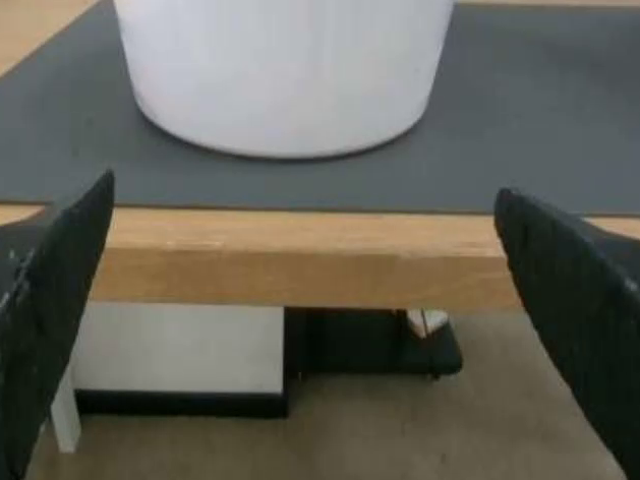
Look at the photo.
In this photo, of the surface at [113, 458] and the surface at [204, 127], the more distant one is the surface at [113, 458].
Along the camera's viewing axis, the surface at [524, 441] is 117.7 cm out.
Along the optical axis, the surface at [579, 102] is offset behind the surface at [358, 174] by 9.3 cm.
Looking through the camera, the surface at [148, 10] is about 23.4 cm away.
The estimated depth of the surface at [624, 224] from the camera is 25.2 cm.
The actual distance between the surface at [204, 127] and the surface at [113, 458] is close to 96.1 cm.
